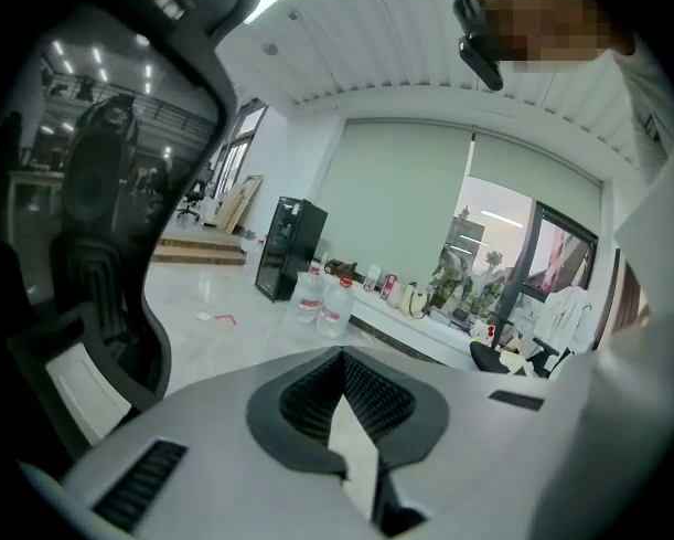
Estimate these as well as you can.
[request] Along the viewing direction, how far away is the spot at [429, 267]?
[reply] 162 cm
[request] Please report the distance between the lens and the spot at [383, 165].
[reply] 182 cm
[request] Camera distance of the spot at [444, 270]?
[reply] 158 cm
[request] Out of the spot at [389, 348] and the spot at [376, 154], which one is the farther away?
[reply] The spot at [376, 154]
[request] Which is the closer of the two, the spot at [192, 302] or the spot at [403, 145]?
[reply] The spot at [192, 302]
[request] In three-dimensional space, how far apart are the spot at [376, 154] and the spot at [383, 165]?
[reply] 21 cm
